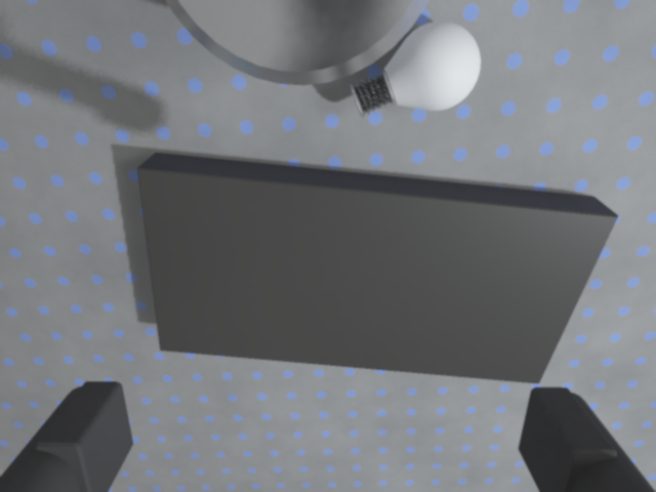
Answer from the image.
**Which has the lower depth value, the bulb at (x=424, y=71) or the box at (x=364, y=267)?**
the bulb

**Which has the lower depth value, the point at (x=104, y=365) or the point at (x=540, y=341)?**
the point at (x=540, y=341)

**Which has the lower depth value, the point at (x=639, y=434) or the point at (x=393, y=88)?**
the point at (x=393, y=88)

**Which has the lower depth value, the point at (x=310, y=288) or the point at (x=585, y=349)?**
the point at (x=310, y=288)

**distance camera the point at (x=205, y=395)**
33.4 centimeters

